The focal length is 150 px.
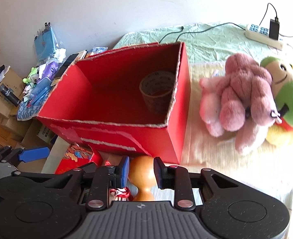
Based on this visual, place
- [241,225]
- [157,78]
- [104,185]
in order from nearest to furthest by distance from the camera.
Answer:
1. [241,225]
2. [104,185]
3. [157,78]

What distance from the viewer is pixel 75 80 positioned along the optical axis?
13.90 inches

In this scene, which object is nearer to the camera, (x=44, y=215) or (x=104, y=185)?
(x=44, y=215)

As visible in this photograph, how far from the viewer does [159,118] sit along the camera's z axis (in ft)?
1.03

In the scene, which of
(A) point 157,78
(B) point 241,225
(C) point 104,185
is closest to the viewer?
(B) point 241,225

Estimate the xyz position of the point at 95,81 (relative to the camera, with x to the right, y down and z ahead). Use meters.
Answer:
(-0.138, -0.103, 0.389)

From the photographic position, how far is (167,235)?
0.127 ft

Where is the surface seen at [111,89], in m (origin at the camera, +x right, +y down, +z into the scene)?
(-0.093, -0.081, 0.399)

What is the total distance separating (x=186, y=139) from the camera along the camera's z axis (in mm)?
272

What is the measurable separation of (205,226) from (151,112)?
286mm

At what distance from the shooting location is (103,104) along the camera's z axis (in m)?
0.38

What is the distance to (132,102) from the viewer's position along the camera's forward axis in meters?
0.36

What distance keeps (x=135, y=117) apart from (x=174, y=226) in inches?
11.59

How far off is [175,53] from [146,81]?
8.3 centimetres

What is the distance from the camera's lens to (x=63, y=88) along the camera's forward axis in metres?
0.32

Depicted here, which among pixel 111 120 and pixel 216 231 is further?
pixel 111 120

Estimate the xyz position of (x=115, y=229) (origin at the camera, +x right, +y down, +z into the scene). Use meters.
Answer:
(-0.011, 0.037, 0.041)

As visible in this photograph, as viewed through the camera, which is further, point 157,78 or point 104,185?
point 157,78

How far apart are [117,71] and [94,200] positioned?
33.2 cm

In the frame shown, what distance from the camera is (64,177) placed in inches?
2.91

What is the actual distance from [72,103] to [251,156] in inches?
15.95

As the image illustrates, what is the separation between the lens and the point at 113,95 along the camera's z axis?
0.39 m
